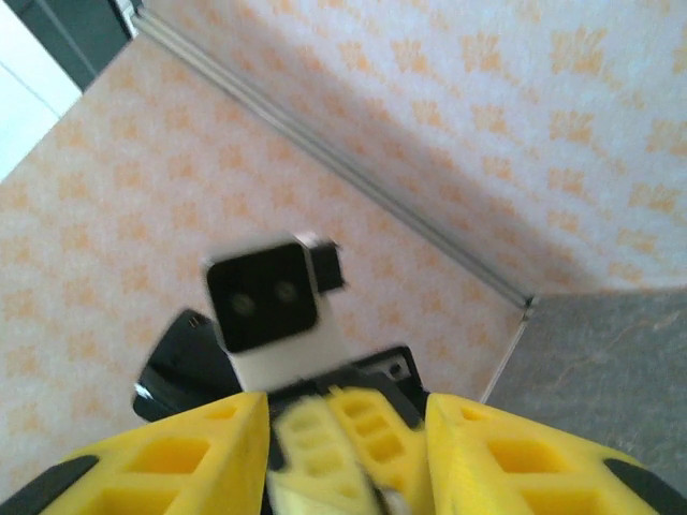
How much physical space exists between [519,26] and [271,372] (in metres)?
0.38

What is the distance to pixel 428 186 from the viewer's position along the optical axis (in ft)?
2.43

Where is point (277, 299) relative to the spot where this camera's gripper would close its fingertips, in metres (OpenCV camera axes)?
(-0.029, -0.017, 0.077)

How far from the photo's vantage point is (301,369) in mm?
179

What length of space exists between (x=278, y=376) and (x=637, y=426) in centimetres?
50.6

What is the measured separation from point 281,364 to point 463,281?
2.487 ft

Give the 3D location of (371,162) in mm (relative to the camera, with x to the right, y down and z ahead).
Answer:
(45, -172, 792)

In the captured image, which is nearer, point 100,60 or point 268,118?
point 268,118

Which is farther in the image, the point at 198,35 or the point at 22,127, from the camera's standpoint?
the point at 22,127

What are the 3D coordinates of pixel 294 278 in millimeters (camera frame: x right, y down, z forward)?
(-22, 10, 171)

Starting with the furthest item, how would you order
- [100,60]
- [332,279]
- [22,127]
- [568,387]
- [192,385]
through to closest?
1. [100,60]
2. [22,127]
3. [568,387]
4. [192,385]
5. [332,279]

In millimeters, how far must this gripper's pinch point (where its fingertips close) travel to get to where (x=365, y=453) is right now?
38

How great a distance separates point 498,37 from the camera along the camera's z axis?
1.317 feet

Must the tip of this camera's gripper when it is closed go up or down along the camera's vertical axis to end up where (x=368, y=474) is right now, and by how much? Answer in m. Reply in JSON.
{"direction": "down", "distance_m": 0.025}

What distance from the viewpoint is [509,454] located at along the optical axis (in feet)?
0.23

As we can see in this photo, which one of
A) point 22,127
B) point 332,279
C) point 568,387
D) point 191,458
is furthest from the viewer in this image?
point 22,127

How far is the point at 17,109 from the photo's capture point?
7.155 ft

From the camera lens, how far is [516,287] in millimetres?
879

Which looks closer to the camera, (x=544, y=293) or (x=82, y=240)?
(x=82, y=240)

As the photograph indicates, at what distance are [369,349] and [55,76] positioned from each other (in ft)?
8.18

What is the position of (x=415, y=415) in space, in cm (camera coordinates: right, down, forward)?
(2.2, 5.3, 13.7)

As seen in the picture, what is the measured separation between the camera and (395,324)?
84.5cm

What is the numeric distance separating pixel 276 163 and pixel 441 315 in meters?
0.46

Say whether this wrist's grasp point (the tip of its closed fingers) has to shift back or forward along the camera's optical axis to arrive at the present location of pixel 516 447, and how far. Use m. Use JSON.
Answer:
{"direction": "back", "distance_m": 0.022}

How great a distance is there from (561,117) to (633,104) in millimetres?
71

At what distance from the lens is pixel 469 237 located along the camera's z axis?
822mm

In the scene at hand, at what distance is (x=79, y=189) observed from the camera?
0.75m
